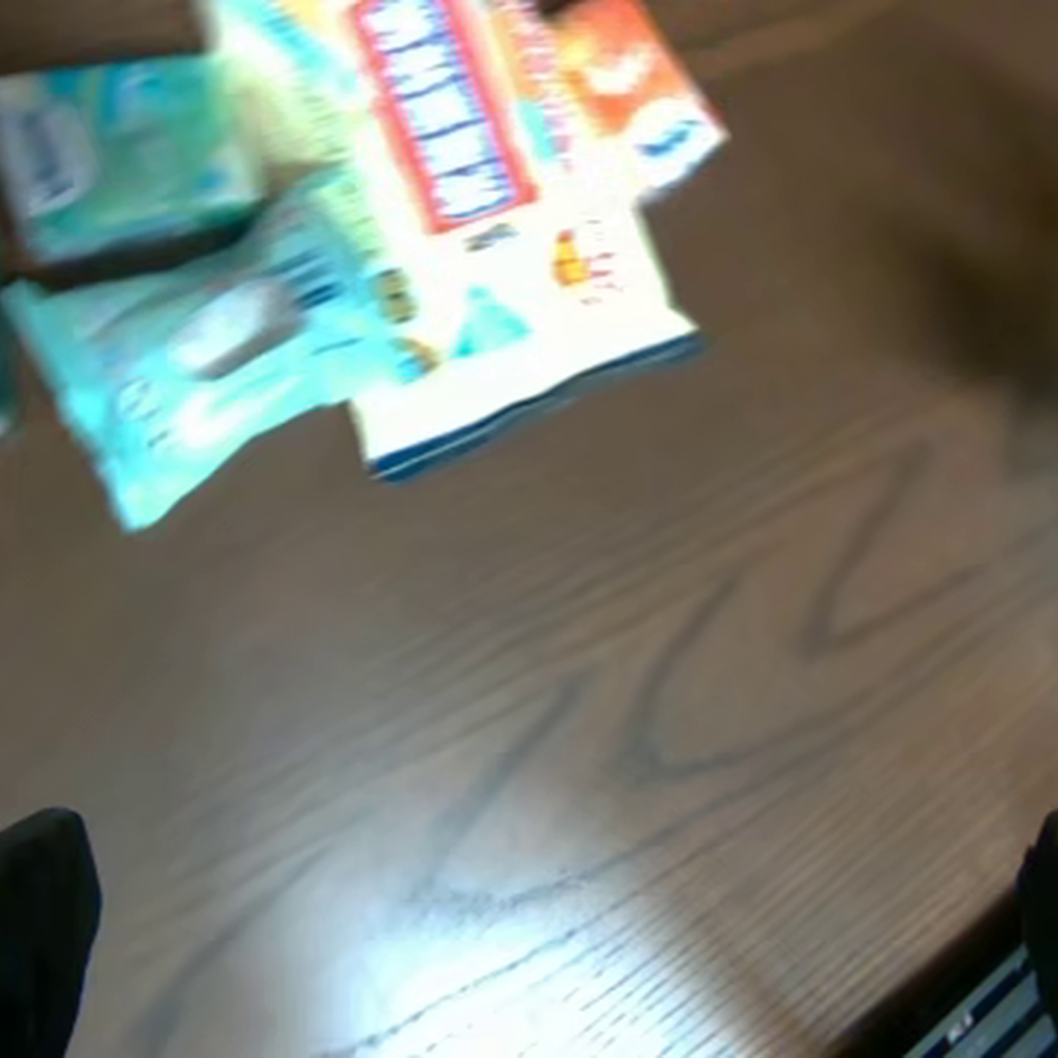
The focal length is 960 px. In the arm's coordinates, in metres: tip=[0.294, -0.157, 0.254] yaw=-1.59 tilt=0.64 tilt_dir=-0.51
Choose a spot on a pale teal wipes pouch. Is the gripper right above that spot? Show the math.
Pale teal wipes pouch: pixel (195, 354)
Where the gripper would land: (303, 689)
Error right in the image ≈ -0.040 m
Error up in the image ≈ 0.108 m
Image right, in the arm's axes = (cos(yaw), sin(yaw)) = (cos(-1.59), sin(-1.59)) = (-0.019, -1.000)
Image up, in the arm's axes = (-sin(yaw), cos(yaw)) = (1.000, -0.019)
Move = error right * image right + error up * image up = -0.040 * (-0.019, -1.000) + 0.108 * (1.000, -0.019) = (0.109, 0.038) m
Target = tip + move = (0.294, -0.157) + (0.109, 0.038) = (0.403, -0.119) m
Distance to move = sqrt(0.109^2 + 0.038^2) = 0.115 m
Lined up (within 0.02 m)? 0.115 >= 0.02, so no
